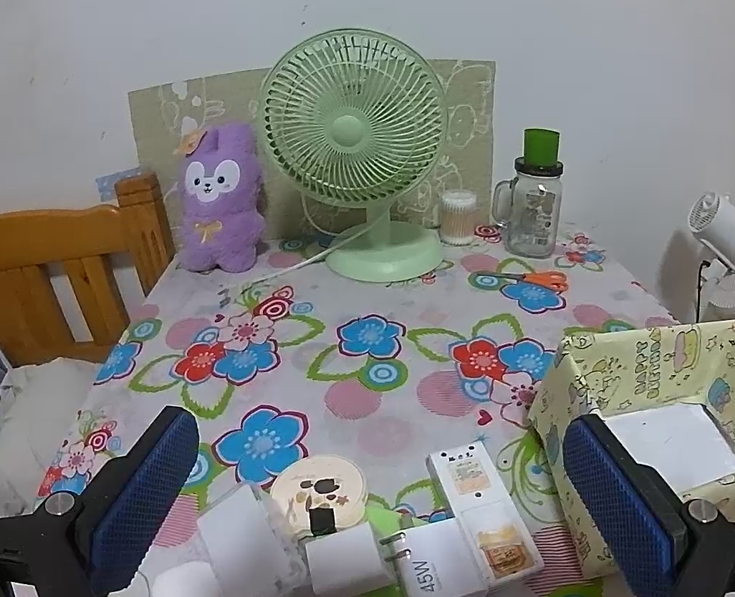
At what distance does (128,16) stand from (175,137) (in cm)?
23.0

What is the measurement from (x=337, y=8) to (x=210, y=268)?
0.446 meters

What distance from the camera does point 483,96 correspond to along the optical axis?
0.643 m

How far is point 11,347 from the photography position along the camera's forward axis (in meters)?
0.761

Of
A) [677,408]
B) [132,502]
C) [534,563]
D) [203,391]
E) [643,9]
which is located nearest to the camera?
[132,502]

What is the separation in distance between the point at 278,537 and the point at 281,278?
1.376 ft

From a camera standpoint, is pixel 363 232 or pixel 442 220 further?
pixel 442 220

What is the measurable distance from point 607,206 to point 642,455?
600 mm

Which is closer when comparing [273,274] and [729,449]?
[729,449]

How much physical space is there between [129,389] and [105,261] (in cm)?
39.8

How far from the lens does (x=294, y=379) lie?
434 mm

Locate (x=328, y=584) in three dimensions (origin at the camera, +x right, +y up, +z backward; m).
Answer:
(-0.024, -0.170, -0.222)

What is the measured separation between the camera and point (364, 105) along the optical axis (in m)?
0.434

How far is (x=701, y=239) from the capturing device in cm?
65.3

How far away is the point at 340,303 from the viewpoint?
0.552 m

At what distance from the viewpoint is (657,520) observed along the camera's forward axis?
0.063 metres

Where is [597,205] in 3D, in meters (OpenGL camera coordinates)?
(0.442, 0.176, -0.751)

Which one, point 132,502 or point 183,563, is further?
point 183,563

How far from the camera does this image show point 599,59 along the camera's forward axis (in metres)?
0.608

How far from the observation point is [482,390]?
0.403 m

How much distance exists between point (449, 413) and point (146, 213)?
0.565 m

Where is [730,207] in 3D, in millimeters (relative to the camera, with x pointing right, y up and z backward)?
(669, 163, -597)

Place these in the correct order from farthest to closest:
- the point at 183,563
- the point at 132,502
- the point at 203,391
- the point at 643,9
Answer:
the point at 643,9, the point at 203,391, the point at 183,563, the point at 132,502
